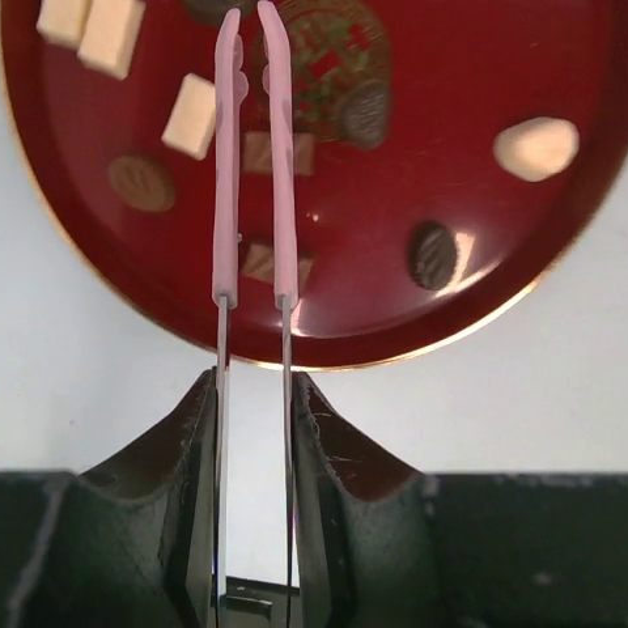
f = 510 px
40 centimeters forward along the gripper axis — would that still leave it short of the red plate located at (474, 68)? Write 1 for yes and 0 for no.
0
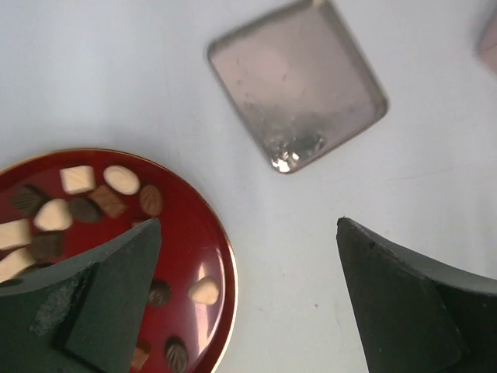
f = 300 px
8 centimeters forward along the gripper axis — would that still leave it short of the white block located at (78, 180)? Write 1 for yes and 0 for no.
1
